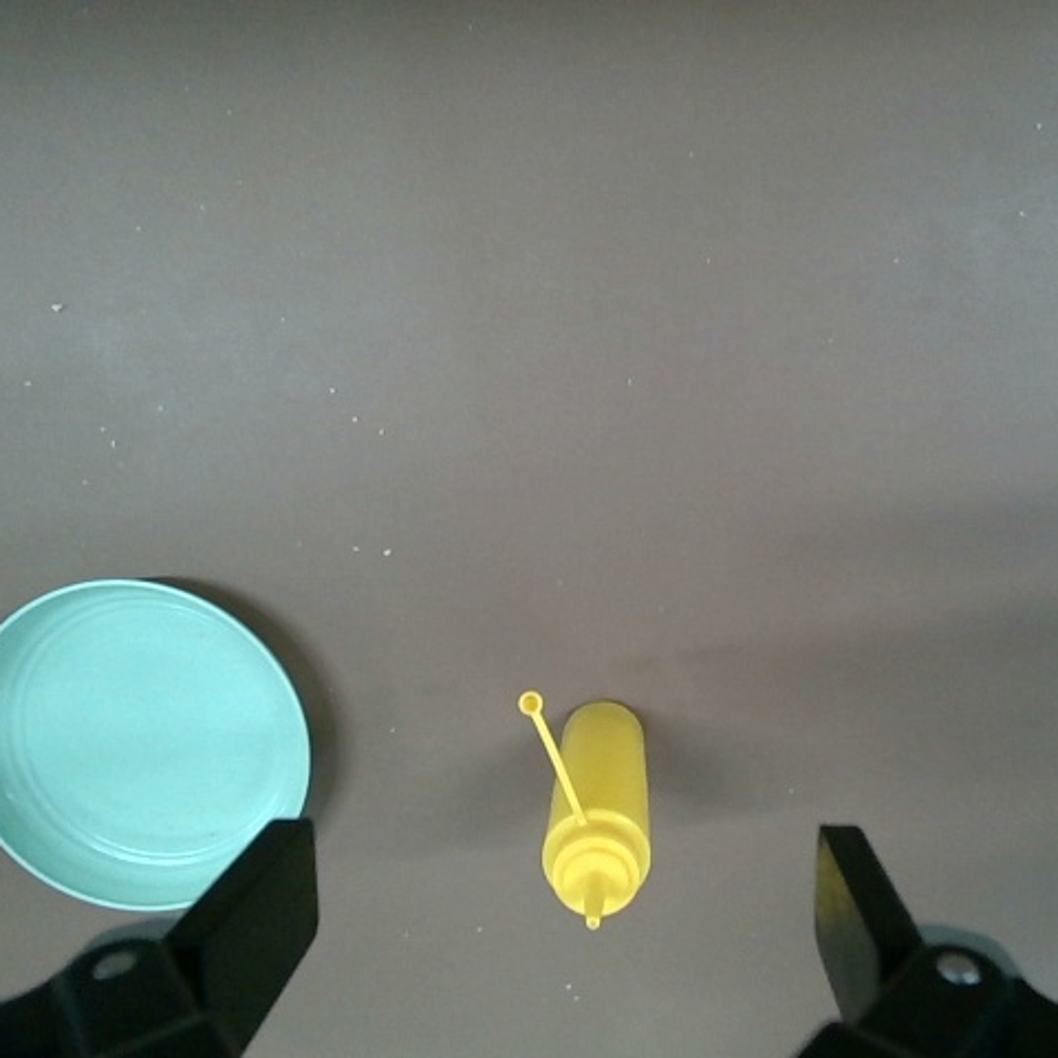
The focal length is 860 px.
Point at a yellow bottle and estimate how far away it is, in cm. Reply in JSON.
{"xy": [598, 821], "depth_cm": 37.1}
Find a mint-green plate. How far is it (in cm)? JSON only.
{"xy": [133, 732], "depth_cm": 49.9}
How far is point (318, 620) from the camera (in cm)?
49.5
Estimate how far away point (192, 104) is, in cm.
45.1
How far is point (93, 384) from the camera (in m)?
0.473
